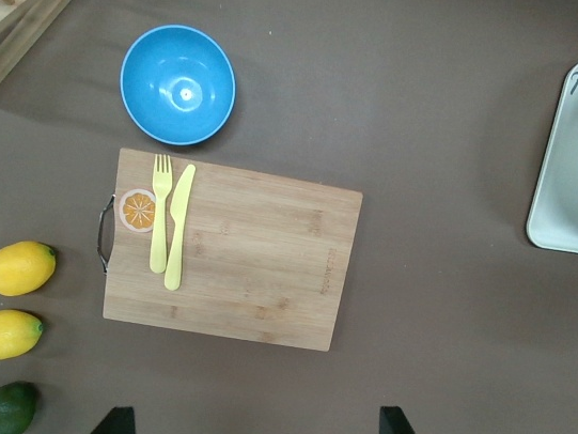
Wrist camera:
**Question:** Can you see a cutting board?
**Answer:** Yes

